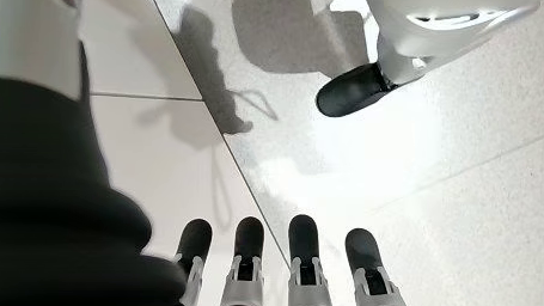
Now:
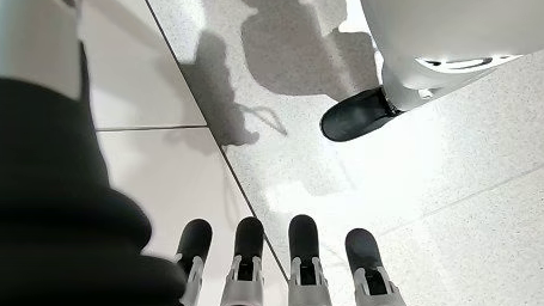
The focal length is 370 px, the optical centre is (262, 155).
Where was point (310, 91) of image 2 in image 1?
[305, 68]
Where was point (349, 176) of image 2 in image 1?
[343, 152]
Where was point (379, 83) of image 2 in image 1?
[374, 59]
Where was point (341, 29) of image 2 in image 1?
[333, 7]
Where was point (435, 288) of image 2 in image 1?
[426, 261]
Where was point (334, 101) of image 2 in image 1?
[328, 78]
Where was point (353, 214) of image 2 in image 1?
[346, 190]
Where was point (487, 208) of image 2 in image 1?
[477, 183]
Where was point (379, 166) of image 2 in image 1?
[373, 142]
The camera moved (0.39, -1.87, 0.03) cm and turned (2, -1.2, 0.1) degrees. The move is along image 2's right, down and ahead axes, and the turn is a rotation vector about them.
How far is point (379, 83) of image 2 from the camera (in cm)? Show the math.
Same point in image 1: (374, 59)
Lens distortion: small
With the camera's turn undone = (374, 59) rotated by (-2, 1.2, -0.1) degrees = (381, 72)
Shift in y = 72 - 83 = -11 px
Pixels from centre = 72 - 155 = -83 px
Depth = (focal length * move down - pixels from centre * move ahead) / shift = (370 * (-1.87) - (-83) * 0.03) / (-11) = (-691.9 - (-2.49)) / (-11) = -689.41 / (-11) = 62.7 cm
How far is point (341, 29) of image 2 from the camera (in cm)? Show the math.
Same point in image 1: (333, 7)
Lens distortion: small
With the camera's turn undone = (333, 7) rotated by (-2, 1.2, -0.1) degrees = (340, 21)
Shift in y = 21 - 29 = -8 px, too small to triangulate
Estimated depth: about 63.7 cm
